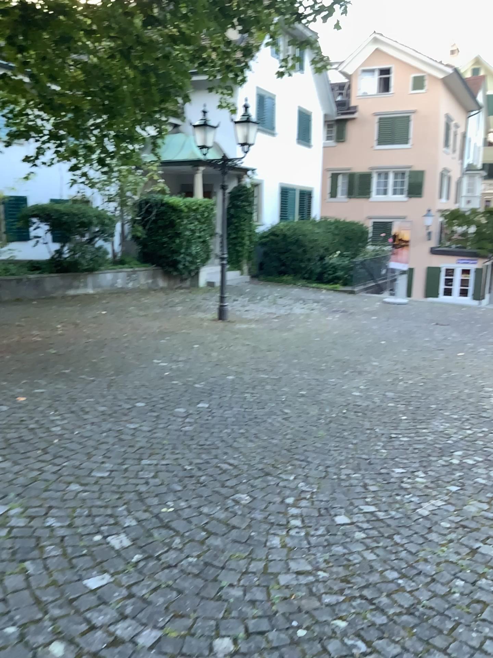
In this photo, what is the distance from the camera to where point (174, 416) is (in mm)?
4422

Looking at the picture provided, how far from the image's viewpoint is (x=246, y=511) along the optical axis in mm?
2867

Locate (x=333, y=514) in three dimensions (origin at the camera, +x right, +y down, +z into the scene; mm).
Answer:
(462, 1005, 2877)

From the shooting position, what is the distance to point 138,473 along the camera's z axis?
3264 millimetres

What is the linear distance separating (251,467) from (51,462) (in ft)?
4.02

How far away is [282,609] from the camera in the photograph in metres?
2.09

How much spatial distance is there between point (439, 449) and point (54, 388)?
3253 mm

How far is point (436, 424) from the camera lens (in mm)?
4566

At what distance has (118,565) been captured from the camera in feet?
7.59

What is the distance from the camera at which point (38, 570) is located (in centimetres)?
224

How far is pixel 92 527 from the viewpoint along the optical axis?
2604 millimetres

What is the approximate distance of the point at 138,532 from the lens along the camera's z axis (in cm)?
259

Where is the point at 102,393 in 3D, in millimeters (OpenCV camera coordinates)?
(-1263, 632, 4863)

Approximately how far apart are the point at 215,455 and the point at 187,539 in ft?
3.68

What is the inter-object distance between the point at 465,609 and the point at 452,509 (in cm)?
91

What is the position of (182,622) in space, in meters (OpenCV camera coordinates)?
(-0.23, 1.09, 2.00)

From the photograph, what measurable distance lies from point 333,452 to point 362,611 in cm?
177
